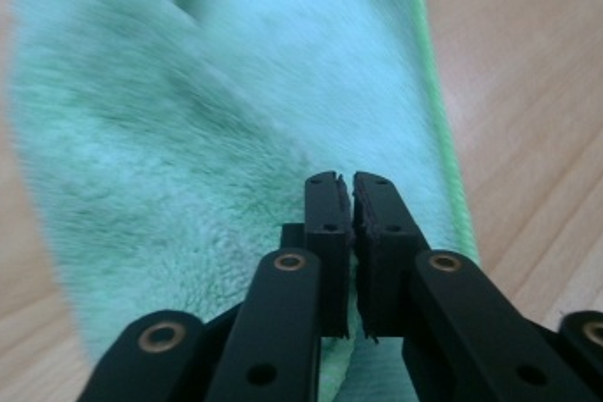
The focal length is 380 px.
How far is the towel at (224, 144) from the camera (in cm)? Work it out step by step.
Actual size ≈ 14.2 cm
Edge pixels: (28, 186), (438, 100)
Apparent size = √((438 - 28)² + (186 - 100)²) = 419 px
Distance from the camera = focal length × actual size / apparent size = 380 × 14.2 / 419 = 12.9 cm
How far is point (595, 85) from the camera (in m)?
0.14
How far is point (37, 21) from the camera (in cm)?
13.5
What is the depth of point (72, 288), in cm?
11.3
